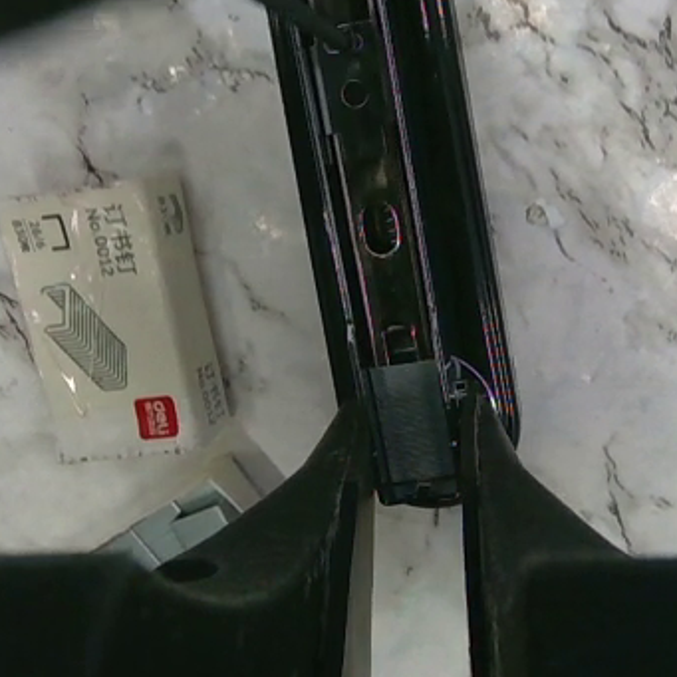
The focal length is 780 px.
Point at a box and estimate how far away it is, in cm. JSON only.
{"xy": [104, 267], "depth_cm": 14.7}
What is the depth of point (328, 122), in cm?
13.5
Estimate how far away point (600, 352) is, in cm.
15.9
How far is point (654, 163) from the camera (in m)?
0.150
